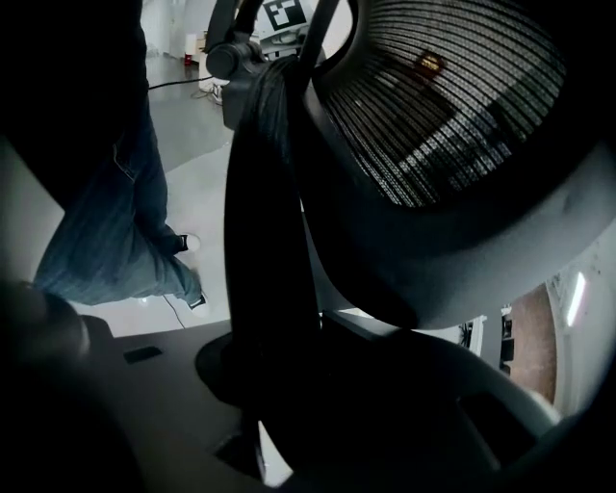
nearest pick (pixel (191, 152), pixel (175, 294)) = pixel (175, 294)
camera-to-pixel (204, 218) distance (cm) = 89.5
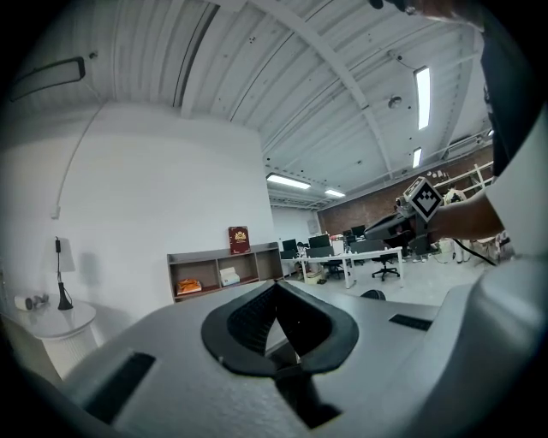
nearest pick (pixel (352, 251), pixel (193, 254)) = pixel (193, 254)
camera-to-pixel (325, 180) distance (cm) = 371.6
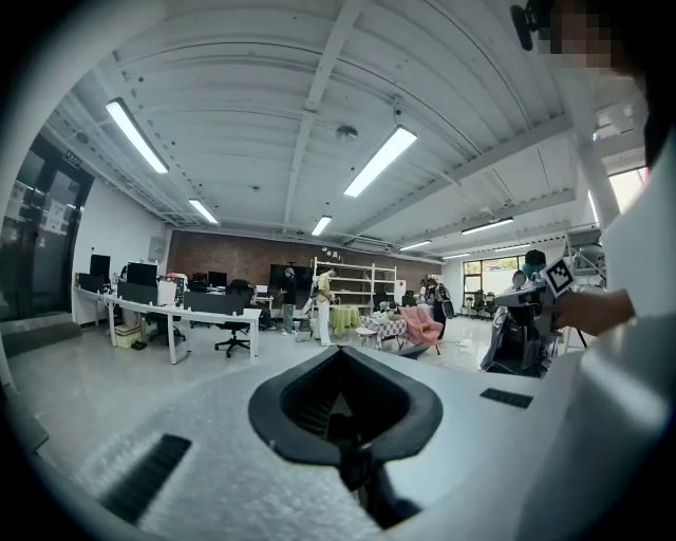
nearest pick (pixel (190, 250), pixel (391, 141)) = pixel (391, 141)
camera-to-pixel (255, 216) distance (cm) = 373.9
